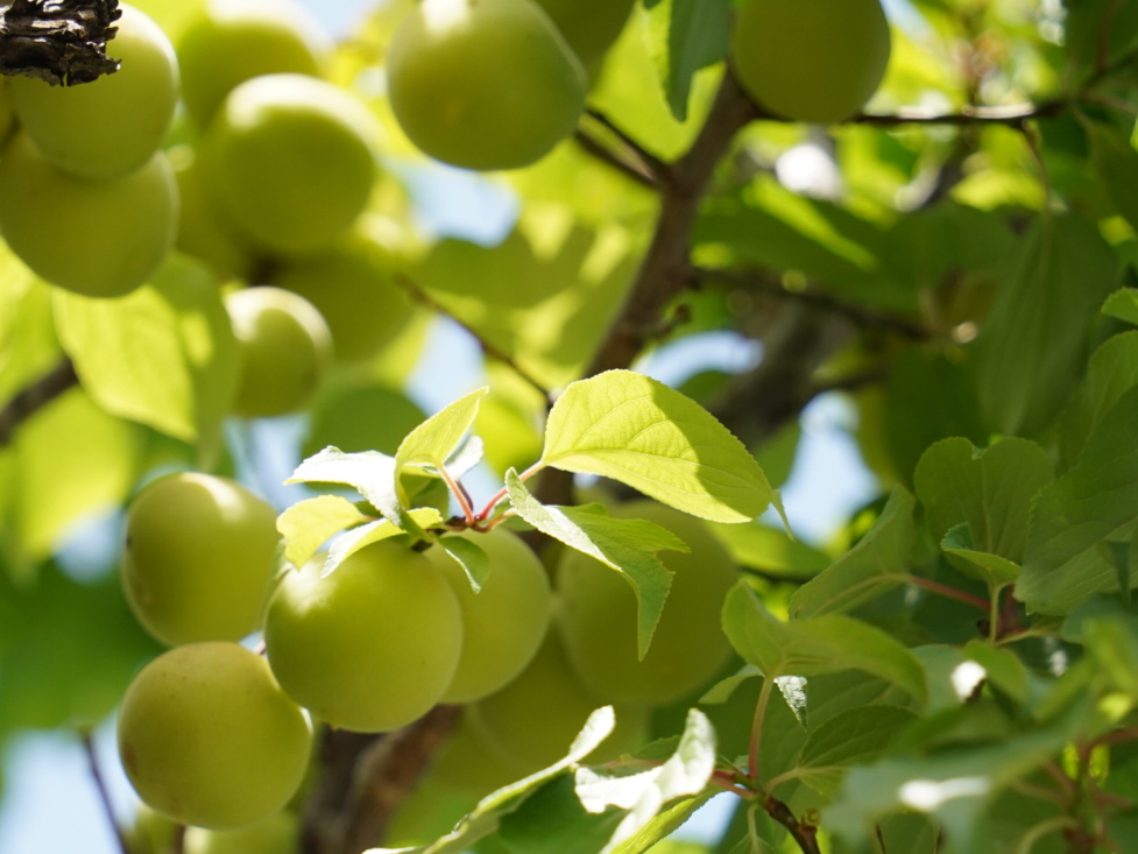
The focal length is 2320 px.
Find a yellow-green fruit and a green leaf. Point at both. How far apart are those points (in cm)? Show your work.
Yellow-green fruit: pixel (616, 616), depth ~ 50.8 cm
Green leaf: pixel (656, 446), depth ~ 40.6 cm
Gap across the image ~ 2.9 cm
Depth gap = 50.8 - 40.6 = 10.2 cm
Straight-line distance = sqrt(gap across the image**2 + depth gap**2) = sqrt(2.9**2 + 10.2**2) = 10.6 cm
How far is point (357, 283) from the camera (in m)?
0.659
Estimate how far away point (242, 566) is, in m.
0.492
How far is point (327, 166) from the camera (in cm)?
59.0
